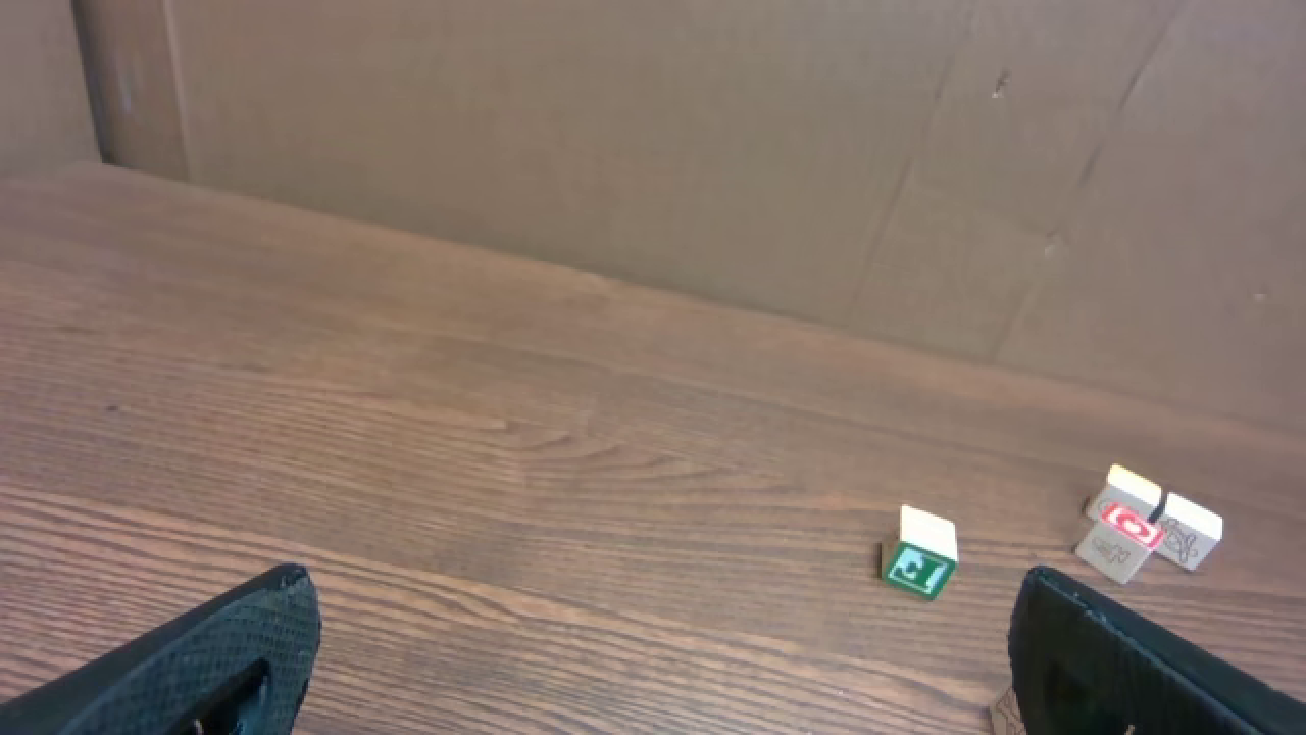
If the cream cube near (x=1190, y=523) were pushed straight away from the block near (x=919, y=558), which way would it move from the camera's view, right or left?
Options: left | right

right

Which side edge of the image does the block near (x=919, y=558) manage to be nearer to than the cream cube near (x=1190, y=523), left or right?
Options: right | left

left

